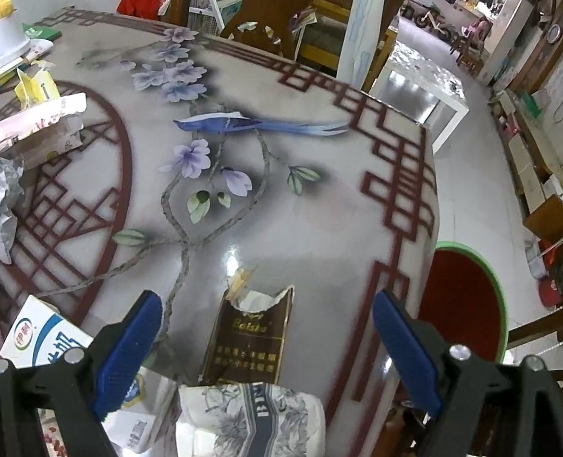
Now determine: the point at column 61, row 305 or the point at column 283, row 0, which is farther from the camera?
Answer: the point at column 283, row 0
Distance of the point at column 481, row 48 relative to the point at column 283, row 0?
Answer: 4.81 m
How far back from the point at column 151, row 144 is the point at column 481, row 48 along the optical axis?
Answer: 2.89 m
